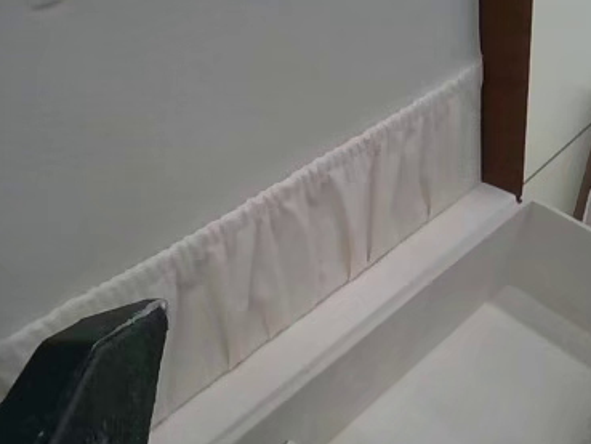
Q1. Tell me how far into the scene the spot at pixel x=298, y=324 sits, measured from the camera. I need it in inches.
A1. 9.6

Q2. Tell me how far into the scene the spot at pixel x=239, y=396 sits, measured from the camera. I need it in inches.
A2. 8.7

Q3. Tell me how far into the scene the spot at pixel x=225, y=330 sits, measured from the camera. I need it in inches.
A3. 8.8

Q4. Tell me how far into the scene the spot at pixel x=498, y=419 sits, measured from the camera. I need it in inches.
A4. 10.1

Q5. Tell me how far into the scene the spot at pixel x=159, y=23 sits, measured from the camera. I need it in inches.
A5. 6.4

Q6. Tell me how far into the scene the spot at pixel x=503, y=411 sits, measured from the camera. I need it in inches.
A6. 10.2

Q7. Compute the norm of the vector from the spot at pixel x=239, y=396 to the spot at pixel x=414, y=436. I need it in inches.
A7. 3.2

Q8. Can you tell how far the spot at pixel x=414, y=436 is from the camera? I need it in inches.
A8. 10.0

